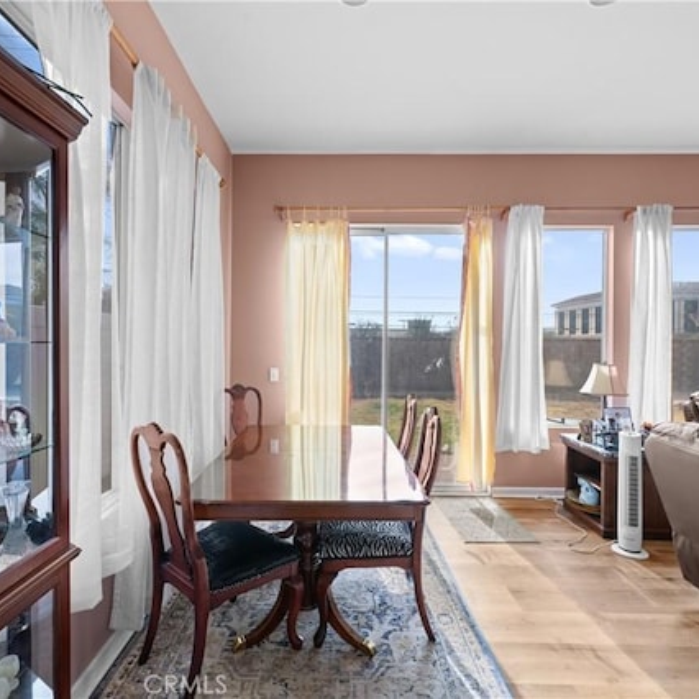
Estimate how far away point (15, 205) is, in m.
1.080
